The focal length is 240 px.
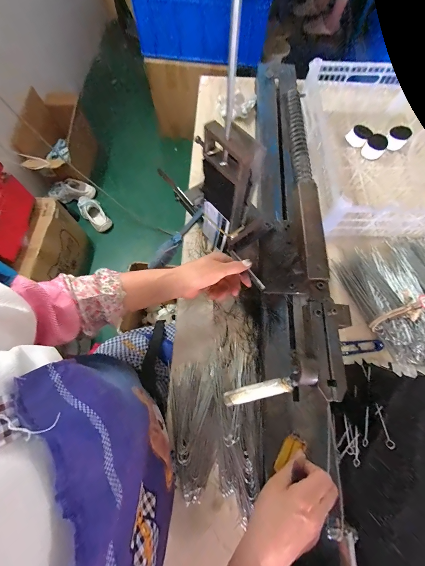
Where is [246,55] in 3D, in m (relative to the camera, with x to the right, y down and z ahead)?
(0.153, -1.041, 1.088)

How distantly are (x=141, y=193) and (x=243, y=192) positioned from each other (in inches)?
49.83

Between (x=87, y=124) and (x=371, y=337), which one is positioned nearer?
(x=371, y=337)

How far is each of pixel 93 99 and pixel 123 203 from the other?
501mm

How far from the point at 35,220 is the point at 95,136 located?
0.59m

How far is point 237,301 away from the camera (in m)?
0.47

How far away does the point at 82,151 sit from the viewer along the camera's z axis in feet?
4.04

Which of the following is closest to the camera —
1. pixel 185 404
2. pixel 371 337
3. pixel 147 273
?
pixel 147 273

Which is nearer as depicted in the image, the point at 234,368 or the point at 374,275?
the point at 234,368

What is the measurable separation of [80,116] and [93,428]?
4.847 ft

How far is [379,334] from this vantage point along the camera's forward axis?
0.44 metres

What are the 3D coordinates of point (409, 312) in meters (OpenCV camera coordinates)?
(0.349, 0.052, 0.423)

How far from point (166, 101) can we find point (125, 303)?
1.35 m

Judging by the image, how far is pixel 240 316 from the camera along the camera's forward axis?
46.3cm

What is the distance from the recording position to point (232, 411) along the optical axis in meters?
0.39

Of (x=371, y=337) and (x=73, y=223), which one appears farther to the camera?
(x=73, y=223)

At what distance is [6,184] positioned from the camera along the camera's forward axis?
2.833ft

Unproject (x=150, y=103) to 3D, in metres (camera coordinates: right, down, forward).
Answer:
(-0.332, -0.962, 1.274)

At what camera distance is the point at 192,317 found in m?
0.46

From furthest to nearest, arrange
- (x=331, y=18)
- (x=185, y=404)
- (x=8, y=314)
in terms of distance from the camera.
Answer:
(x=331, y=18), (x=185, y=404), (x=8, y=314)

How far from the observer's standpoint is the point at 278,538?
268mm

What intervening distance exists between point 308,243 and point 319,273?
0.150 feet

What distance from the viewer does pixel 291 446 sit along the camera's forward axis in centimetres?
34.7
